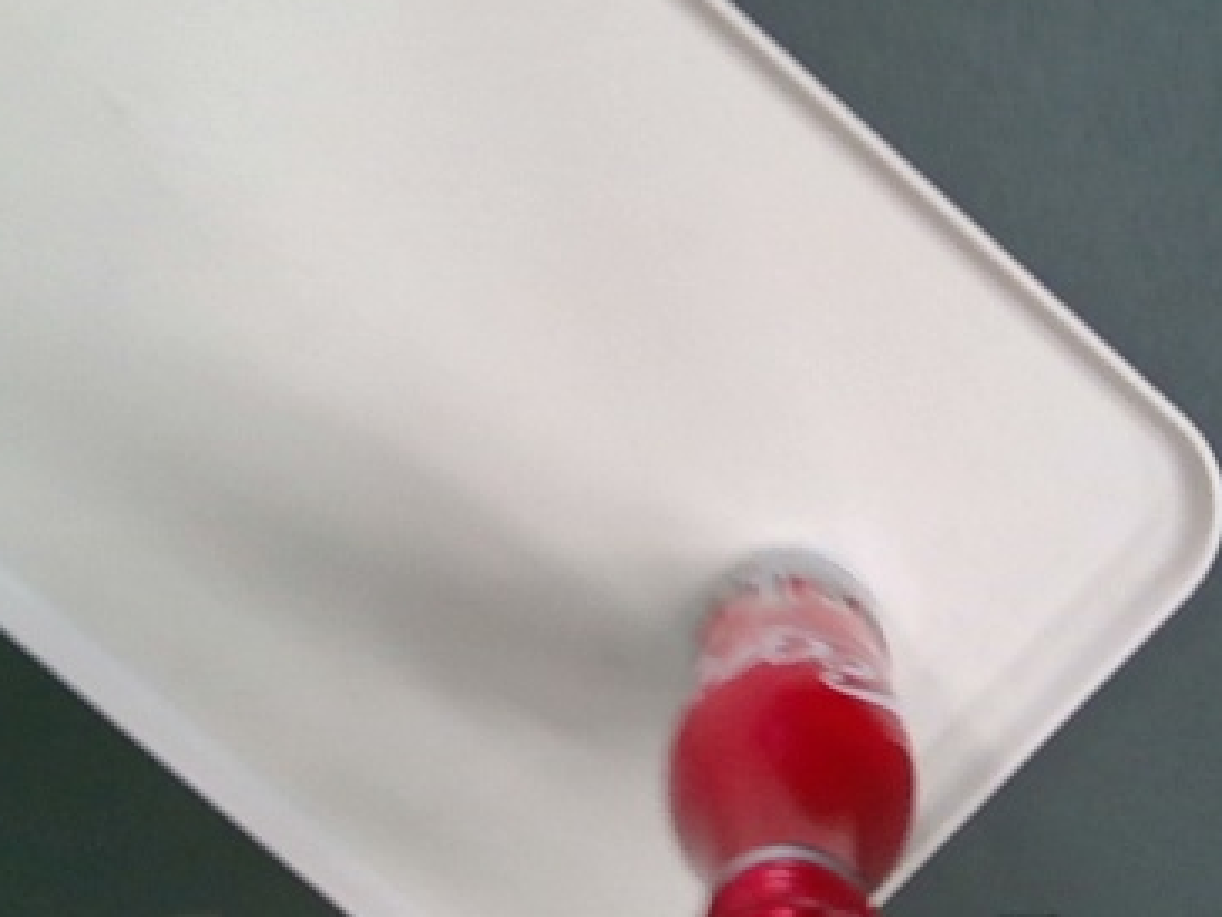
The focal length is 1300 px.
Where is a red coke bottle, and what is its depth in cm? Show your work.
Location: (790, 770)
Edges: (673, 811), (911, 811)
Apparent size = 911 - 673 = 238 px
Physical size ~ 4.6 cm
Distance = focal length * physical size / apparent size = 1300 * 4.6 / 238 = 25.1 cm
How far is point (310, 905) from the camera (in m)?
0.385
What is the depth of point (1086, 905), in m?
0.366
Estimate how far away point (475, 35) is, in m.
0.330
